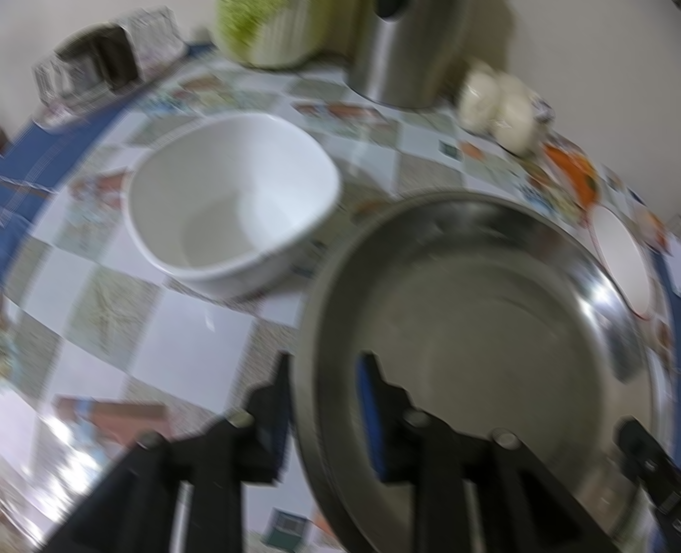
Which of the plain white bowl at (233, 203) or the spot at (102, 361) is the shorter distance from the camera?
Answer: The spot at (102, 361).
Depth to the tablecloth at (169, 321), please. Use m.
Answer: 0.159 meters.
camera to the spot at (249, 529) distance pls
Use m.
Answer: 0.112 meters.
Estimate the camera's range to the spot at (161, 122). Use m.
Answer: 0.243 meters.
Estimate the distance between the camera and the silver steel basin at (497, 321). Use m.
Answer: 0.163 meters.
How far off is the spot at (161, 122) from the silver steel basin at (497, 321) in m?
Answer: 0.346 meters.
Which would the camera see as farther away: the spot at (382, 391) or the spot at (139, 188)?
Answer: The spot at (139, 188).
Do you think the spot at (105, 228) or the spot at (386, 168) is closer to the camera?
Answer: The spot at (105, 228).
